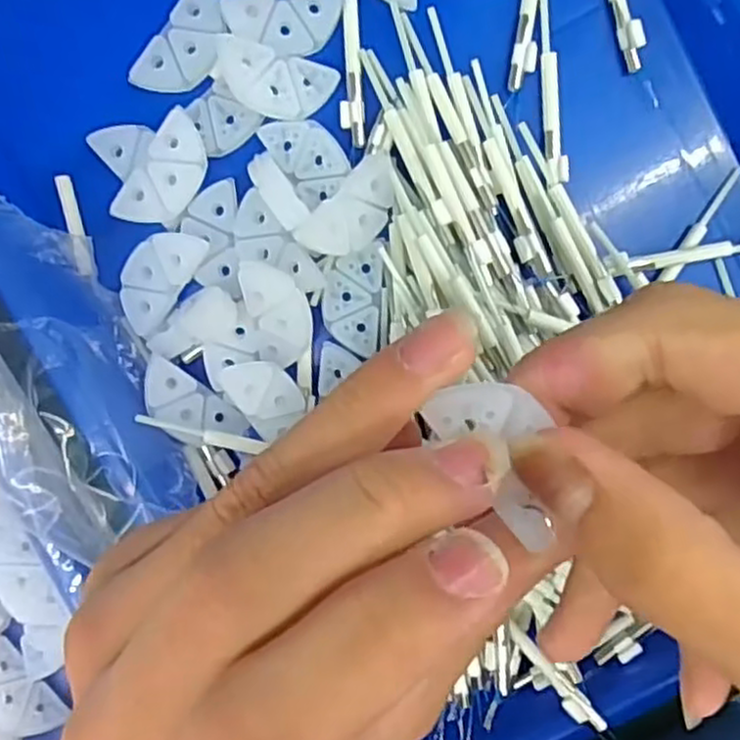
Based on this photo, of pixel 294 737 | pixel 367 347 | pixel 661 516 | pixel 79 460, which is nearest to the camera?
pixel 294 737

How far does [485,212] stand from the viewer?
0.777ft

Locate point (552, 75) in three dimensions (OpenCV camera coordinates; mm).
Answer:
(60, -97, 242)

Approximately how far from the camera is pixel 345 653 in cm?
10.1

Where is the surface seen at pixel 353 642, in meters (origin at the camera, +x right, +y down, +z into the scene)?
(-0.002, 0.037, 0.101)

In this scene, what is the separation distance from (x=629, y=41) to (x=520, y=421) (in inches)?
6.37

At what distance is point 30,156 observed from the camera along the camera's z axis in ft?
0.816

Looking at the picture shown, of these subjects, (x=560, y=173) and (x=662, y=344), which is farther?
(x=560, y=173)

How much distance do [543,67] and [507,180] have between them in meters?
0.040

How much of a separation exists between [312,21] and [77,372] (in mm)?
135

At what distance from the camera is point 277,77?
0.763ft

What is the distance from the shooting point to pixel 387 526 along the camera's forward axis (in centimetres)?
11.6

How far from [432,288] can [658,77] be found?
0.105 meters

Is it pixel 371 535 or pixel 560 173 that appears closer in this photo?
pixel 371 535

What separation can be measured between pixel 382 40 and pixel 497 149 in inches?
2.03

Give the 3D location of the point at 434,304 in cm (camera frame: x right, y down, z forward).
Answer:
(2.0, -2.1, 23.3)

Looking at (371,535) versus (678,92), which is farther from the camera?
(678,92)

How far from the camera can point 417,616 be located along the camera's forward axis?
4.09 inches

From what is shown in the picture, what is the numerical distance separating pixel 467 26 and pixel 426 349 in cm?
15.2

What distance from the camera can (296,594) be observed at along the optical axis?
0.366 ft

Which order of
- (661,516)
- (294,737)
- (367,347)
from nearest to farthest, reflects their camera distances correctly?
(294,737) < (661,516) < (367,347)

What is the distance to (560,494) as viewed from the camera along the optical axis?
0.133 m

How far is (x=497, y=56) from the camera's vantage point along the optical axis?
243 millimetres
